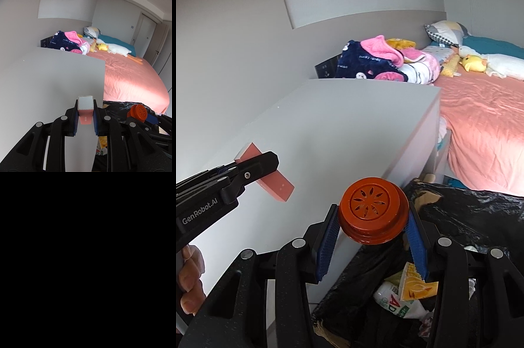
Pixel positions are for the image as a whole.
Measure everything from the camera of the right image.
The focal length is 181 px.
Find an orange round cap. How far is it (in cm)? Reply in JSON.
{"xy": [374, 215], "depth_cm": 9.7}
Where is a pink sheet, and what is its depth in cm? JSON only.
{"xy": [519, 142], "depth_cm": 60.1}
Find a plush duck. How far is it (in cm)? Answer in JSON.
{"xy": [499, 64], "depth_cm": 100.2}
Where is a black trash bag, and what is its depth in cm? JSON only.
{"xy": [490, 218], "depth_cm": 28.8}
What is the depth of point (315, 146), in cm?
30.8
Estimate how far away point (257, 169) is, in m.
0.122
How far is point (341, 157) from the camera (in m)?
0.277
